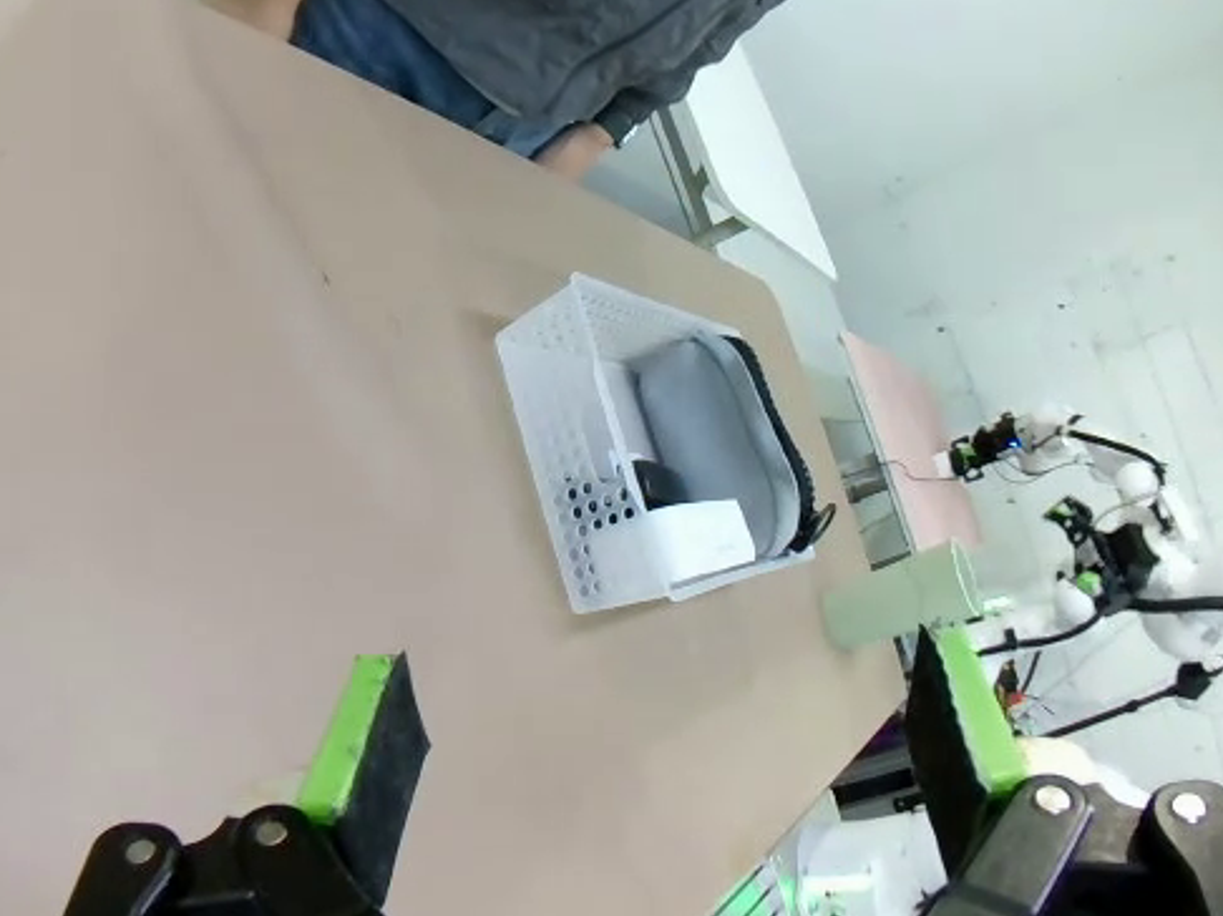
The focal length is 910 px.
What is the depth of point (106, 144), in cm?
37.9
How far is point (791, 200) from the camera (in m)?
1.91
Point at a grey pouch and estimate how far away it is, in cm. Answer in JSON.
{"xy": [708, 408], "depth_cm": 72.0}
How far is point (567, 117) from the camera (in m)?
0.82
